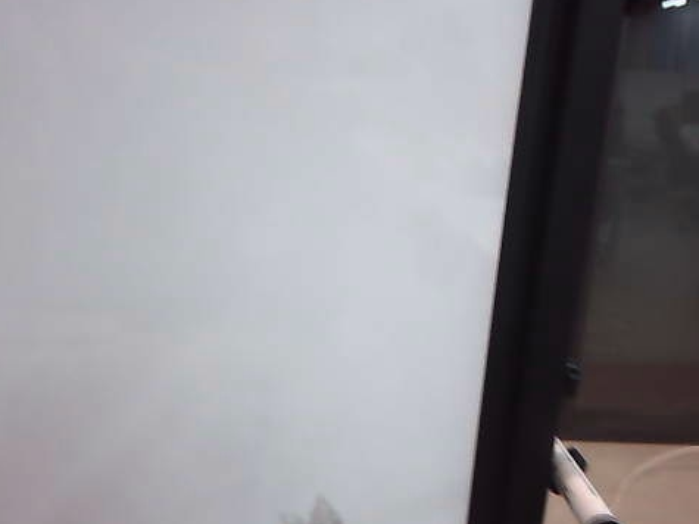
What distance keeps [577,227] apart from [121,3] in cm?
21.8

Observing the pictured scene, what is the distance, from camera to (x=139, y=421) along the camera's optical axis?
0.33 meters

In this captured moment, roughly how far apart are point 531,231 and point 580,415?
6.491 feet

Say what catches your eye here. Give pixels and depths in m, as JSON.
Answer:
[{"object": "power strip", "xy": [586, 498], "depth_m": 0.299}, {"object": "whiteboard", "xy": [186, 227], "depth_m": 0.309}]

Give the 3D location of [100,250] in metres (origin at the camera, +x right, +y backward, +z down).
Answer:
(-0.114, -0.312, -0.005)

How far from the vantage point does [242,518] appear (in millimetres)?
344

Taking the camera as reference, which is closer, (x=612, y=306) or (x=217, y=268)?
(x=217, y=268)

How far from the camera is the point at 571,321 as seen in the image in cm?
30.9

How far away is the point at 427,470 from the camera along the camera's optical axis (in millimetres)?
341

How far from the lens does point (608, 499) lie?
71.23 inches

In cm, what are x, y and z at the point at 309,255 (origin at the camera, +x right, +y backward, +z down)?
(-1.9, -31.3, -0.3)

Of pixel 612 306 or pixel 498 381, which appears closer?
pixel 498 381

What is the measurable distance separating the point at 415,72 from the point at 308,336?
131 mm

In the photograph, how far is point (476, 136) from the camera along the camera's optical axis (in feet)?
0.99

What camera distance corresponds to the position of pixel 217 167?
303mm

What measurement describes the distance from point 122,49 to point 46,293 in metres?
0.12

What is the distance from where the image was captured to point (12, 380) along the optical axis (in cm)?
32.7

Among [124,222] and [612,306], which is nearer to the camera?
[124,222]
